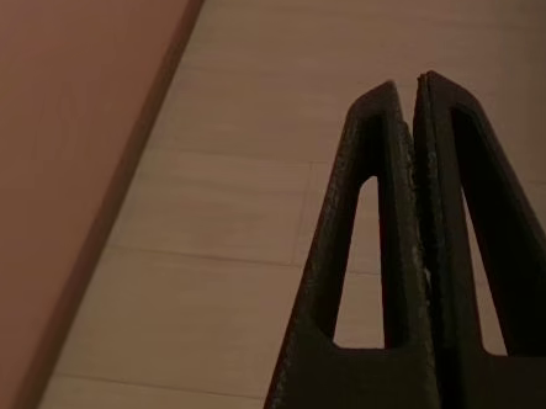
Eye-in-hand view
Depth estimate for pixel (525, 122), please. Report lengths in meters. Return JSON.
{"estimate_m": 1.28}

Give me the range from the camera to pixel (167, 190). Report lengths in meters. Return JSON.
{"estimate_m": 1.22}

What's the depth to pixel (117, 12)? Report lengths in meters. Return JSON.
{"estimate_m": 1.12}

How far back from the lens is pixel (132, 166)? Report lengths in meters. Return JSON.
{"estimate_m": 1.24}

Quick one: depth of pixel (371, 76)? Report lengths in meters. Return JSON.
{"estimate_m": 1.37}

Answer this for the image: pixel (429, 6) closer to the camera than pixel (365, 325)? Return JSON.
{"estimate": false}

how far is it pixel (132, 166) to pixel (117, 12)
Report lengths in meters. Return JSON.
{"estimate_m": 0.24}

